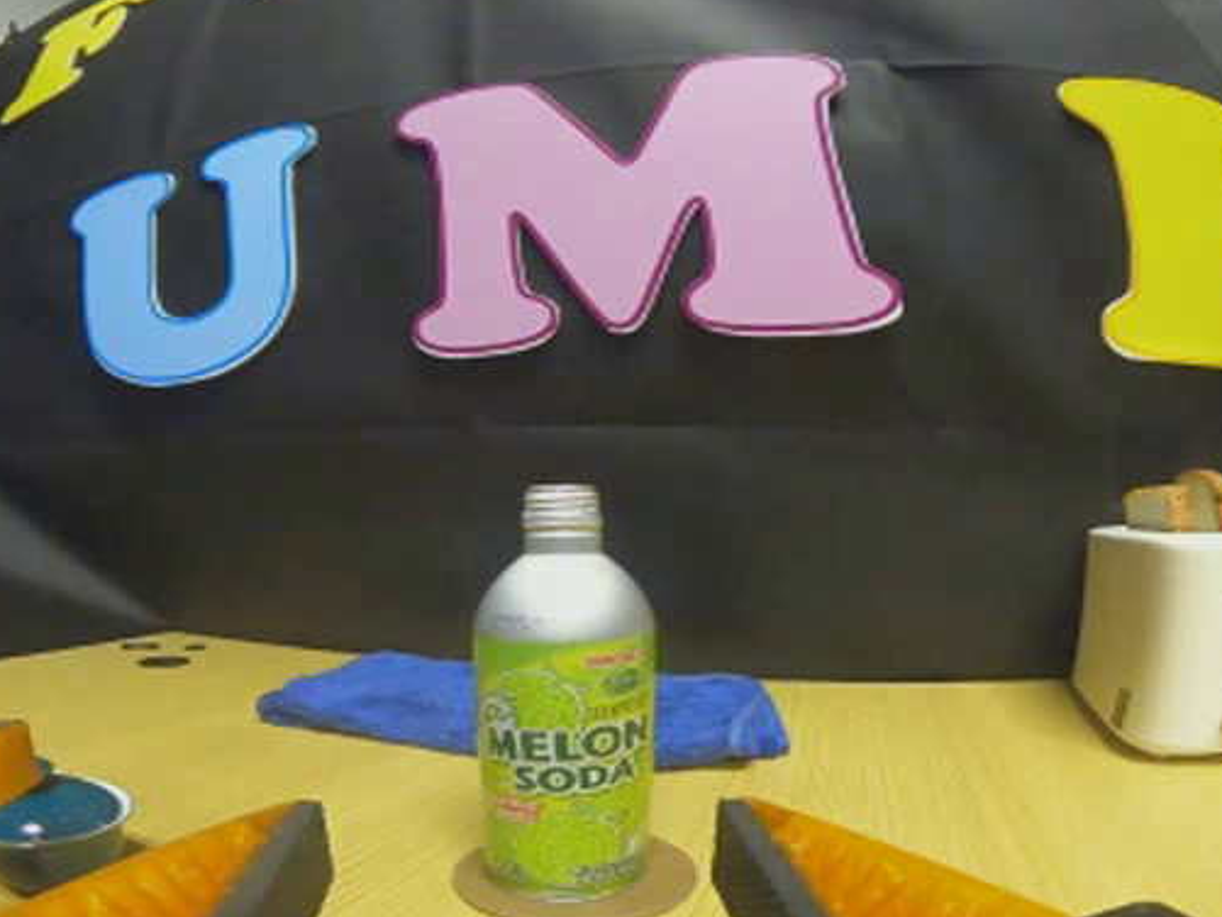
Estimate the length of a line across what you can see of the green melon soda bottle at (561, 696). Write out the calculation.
Physical span ≈ 6.6 cm
Opposite edges: (474, 696), (654, 696)
Apparent span = 654 − 474 = 180 px
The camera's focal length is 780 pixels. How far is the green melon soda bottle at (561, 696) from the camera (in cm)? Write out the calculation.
Distance = focal length × physical span / apparent span = 780 × 6.6 / 180 = 28.6 cm
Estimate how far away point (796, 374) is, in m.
0.549
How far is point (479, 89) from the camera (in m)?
0.561
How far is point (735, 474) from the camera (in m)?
0.582
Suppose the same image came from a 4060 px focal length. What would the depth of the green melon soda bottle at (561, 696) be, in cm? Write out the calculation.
Distance = focal length × physical span / apparent span = 4060 × 6.6 / 180 = 148.9 cm
